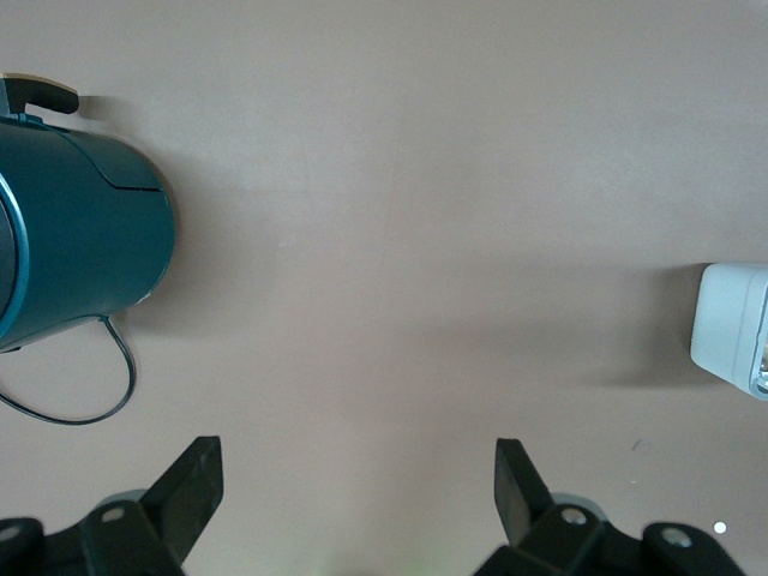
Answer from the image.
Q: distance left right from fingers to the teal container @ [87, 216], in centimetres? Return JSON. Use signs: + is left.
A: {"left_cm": 26.8}
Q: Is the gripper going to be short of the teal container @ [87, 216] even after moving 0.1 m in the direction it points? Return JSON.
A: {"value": true}
